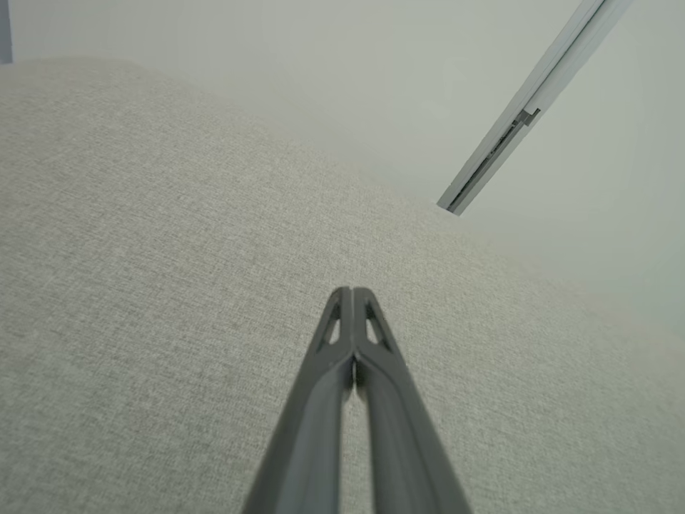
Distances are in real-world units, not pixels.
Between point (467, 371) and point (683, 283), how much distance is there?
40.25 inches

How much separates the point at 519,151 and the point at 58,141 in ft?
2.496

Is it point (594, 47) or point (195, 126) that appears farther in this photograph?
point (594, 47)

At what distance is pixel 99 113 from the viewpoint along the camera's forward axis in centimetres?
28.1

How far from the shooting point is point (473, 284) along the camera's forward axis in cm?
31.2

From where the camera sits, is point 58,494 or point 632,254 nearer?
point 58,494

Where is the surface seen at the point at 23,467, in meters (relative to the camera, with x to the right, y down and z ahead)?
(-0.107, 0.071, 0.114)

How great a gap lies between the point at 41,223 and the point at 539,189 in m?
0.845

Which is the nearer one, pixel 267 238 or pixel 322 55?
pixel 267 238

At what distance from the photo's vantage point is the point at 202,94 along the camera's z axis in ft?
1.305

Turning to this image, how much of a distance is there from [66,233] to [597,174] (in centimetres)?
89.7

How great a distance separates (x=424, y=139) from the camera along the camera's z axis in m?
0.739

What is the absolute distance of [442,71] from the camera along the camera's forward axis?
2.173 ft

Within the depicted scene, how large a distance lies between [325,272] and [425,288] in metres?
0.087

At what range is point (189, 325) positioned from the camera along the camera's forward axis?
0.563 feet

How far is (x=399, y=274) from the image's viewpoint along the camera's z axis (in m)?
0.273

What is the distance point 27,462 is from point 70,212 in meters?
0.129

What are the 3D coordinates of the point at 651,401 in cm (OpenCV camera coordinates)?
(29.3, 13.7, 30.0)

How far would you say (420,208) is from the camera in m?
0.414

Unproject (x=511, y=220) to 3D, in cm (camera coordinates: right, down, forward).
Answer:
(40.4, -8.8, 81.7)

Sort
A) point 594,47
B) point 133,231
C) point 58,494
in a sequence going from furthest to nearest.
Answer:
point 594,47
point 133,231
point 58,494

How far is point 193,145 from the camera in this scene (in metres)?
0.294

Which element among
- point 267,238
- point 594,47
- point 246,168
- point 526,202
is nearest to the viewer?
point 267,238
